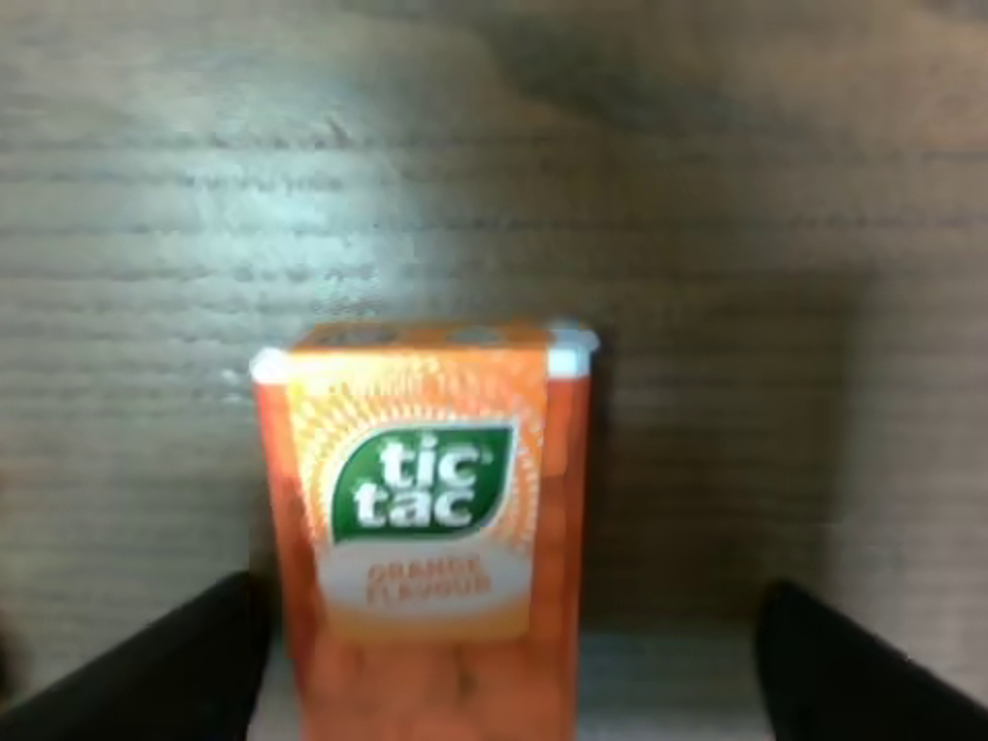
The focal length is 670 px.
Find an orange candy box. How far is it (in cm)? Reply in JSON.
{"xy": [422, 414], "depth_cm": 7.3}
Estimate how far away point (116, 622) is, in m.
0.096
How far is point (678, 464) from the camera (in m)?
0.093
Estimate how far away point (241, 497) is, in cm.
9.1
